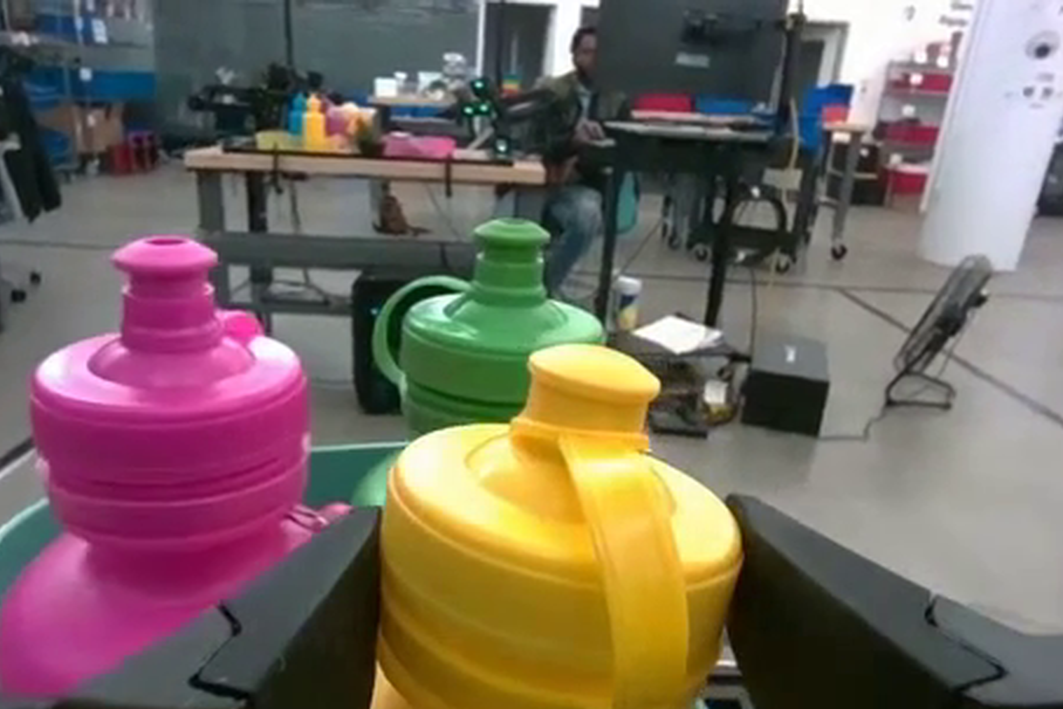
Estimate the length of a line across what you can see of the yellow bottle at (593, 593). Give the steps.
True size ≈ 4.2 cm
Edges: (380, 592), (731, 595)
Size in pixels = √((731 − 380)² + (595 − 592)²) = 351 px
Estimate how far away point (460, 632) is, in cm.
8.6
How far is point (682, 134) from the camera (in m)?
2.80
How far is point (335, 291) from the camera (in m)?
3.14
